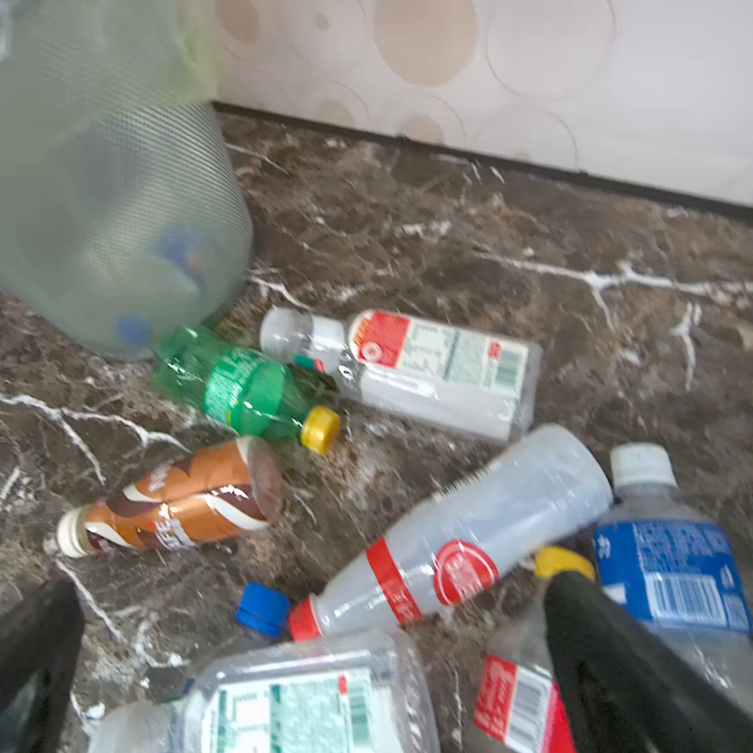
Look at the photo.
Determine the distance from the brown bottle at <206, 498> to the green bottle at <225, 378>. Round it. Looks like 8 centimetres.
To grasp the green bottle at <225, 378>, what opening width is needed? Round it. 5 centimetres, roughly.
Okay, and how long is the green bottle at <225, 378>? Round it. 16 centimetres, roughly.
